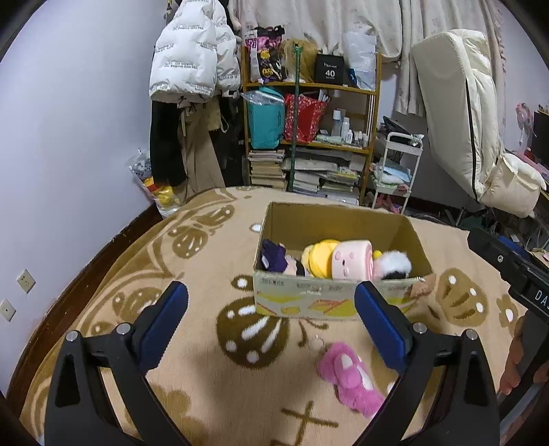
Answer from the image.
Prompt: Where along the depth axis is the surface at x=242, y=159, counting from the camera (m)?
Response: 1.20 m.

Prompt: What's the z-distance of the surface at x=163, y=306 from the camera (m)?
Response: 0.08 m.

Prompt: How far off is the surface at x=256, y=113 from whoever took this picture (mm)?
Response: 944 mm.

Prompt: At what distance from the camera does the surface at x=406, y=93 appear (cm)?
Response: 84 cm.

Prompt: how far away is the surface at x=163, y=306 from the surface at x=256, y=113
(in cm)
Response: 104 cm.

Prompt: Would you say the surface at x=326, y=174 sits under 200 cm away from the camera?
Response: Yep.

